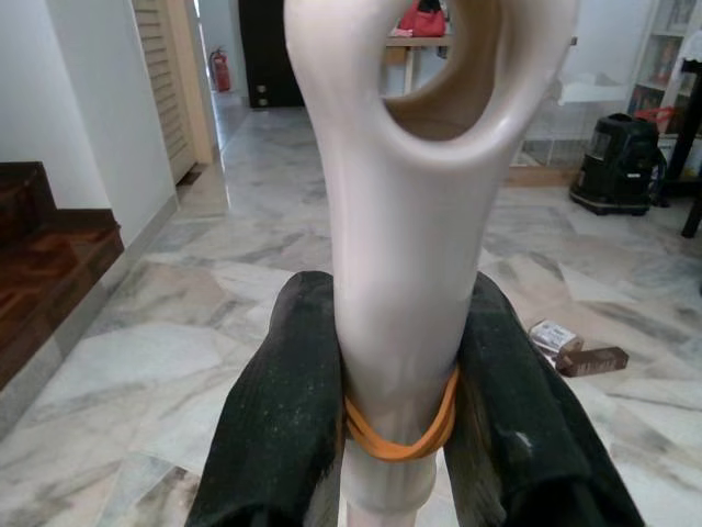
Operator: In terms of distance from the camera, by what margin does the spot at (x=58, y=372) exceed the spot at (x=630, y=426)? I need it in cm. Return JSON.
Robot: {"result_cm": 16.4}
Operator: Compute the depth of the spot at (x=573, y=337) in camera coordinates. I need it in cm. Return JSON.
Robot: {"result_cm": 122.5}
Operator: Is the spot at (x=10, y=486) in front of the spot at (x=572, y=368), as seen from the camera? Return JSON.
Robot: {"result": true}
Operator: From where this photo was taken, how far away is the spot at (x=633, y=446)? I need it in cm. Return JSON.
Robot: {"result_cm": 97.6}
